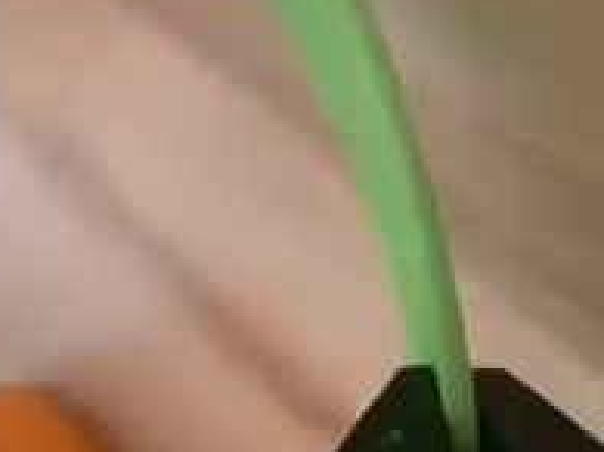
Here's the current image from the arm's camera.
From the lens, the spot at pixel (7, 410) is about 23.7 cm away.
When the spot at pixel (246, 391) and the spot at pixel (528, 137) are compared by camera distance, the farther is the spot at pixel (246, 391).
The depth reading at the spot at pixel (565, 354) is 13.0 cm.
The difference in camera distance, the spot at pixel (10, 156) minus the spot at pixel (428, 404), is 13.9 cm.
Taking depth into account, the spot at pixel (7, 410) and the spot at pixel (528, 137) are 15.7 cm apart.
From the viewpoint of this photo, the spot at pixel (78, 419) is 23.9 cm away.
